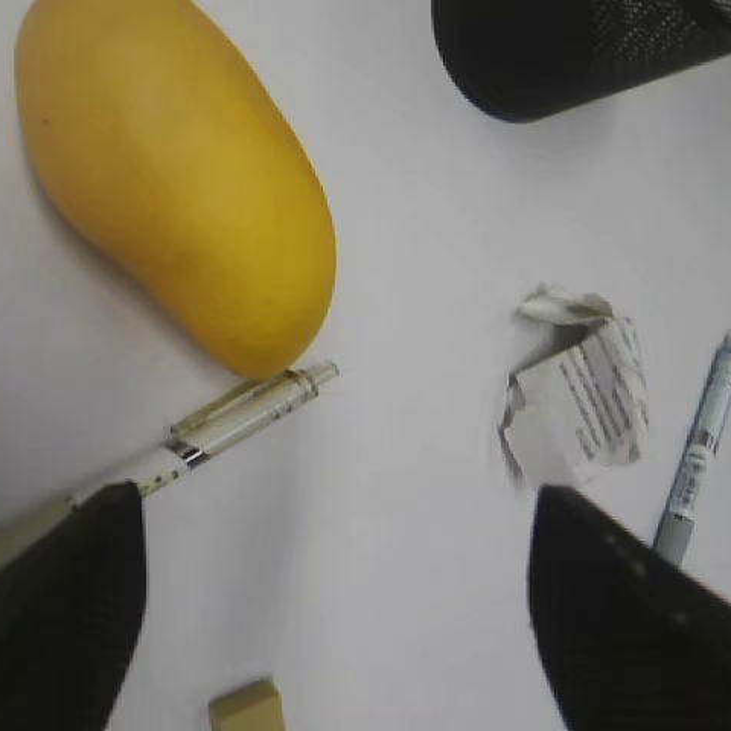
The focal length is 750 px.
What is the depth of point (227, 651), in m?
0.246
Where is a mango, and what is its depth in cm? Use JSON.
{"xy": [175, 183], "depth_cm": 18.4}
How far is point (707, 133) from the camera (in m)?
0.356
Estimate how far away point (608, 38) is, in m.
0.236
